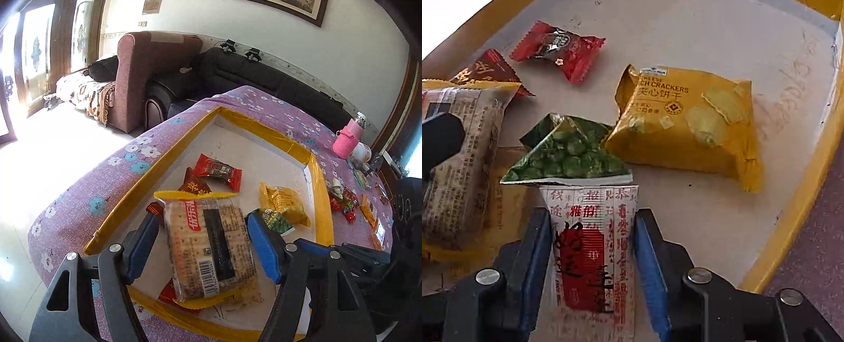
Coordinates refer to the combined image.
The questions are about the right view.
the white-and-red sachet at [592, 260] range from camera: 12.0 centimeters
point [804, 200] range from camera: 10.2 centimeters
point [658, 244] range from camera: 9.9 centimeters
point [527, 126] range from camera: 18.1 centimeters
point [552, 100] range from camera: 18.8 centimeters
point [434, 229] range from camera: 12.0 centimeters
